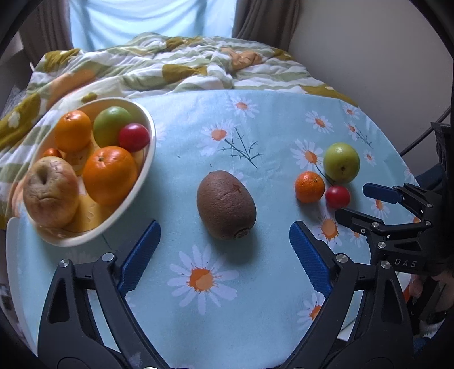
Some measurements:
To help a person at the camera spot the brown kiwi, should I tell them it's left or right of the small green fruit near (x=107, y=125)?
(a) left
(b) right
b
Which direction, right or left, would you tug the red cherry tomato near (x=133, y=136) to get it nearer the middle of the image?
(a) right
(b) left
a
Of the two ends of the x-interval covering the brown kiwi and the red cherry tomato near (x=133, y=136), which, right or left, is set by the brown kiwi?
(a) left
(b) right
b
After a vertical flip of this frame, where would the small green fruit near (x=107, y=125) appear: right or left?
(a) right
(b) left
b
